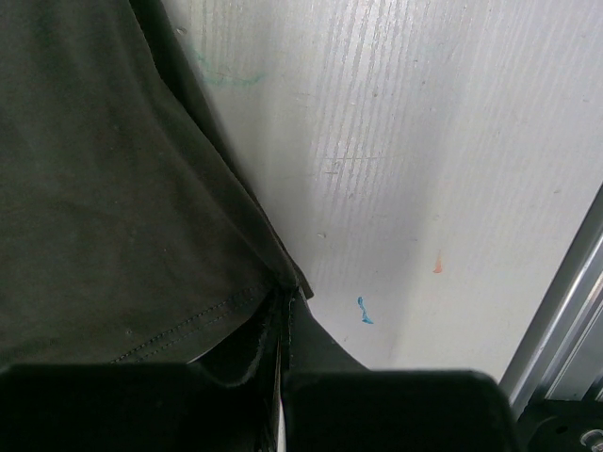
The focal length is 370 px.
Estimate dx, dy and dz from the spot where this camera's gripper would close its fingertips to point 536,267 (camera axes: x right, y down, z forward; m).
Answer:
(0.106, -0.008, 0.008)

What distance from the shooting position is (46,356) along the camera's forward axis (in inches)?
5.46

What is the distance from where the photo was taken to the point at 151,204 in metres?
0.121

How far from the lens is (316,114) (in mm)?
119

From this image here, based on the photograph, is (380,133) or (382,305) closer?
(380,133)

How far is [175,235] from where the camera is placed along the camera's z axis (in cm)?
12.7

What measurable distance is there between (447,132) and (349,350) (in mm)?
103

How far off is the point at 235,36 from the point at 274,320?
0.083m

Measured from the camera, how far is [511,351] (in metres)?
0.178

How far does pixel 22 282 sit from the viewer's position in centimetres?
12.6

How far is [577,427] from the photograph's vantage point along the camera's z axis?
0.642ft

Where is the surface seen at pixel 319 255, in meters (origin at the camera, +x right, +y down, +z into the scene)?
(0.005, 0.010, 0.144)

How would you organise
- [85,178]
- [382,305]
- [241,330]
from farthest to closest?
[382,305] → [85,178] → [241,330]

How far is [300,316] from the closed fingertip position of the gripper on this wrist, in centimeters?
4.4

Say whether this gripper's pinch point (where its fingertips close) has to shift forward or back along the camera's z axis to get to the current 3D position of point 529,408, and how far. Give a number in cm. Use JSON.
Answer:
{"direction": "forward", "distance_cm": 4.5}

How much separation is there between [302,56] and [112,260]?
0.309 ft

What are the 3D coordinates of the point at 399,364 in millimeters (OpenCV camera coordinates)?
(44, 65, 175)

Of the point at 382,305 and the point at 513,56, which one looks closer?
the point at 513,56

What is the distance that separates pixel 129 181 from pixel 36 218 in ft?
0.111

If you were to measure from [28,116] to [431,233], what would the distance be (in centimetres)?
14.0

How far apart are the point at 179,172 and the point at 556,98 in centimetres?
12.8

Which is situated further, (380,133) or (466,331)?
(466,331)

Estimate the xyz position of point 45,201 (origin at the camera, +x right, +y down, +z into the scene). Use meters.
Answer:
(-0.084, -0.009, 0.117)

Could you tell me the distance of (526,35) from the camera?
0.114 m

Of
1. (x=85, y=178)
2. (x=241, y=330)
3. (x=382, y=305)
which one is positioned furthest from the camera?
(x=382, y=305)

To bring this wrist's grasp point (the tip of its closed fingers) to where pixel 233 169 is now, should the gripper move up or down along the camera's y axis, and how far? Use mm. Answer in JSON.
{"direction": "up", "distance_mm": 44}

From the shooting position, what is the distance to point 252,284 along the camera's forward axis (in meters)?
0.140
